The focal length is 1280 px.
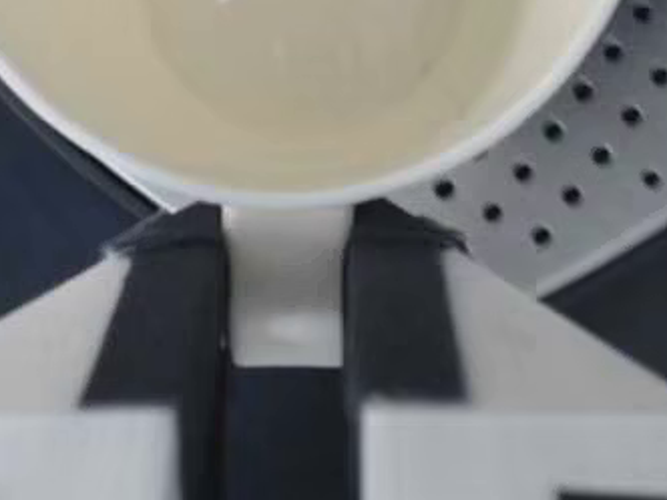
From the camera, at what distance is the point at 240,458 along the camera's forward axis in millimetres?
254

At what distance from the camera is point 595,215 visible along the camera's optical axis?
0.223 meters

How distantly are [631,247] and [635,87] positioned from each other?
28mm

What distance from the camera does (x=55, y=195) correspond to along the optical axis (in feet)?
0.847

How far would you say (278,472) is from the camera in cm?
25.3

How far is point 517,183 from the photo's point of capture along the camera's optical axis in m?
0.224

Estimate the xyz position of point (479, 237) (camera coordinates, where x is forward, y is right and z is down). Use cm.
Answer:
(22.3, 2.5, -0.2)

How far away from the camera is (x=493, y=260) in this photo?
223mm

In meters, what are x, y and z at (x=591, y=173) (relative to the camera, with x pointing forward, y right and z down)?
(0.224, 0.045, -0.013)

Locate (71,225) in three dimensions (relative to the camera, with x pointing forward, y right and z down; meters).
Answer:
(0.258, -0.053, -0.005)

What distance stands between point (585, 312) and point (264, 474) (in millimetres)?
71

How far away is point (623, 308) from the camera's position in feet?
0.838

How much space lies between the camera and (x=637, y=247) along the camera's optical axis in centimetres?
22.3

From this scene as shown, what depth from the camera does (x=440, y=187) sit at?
0.227 metres
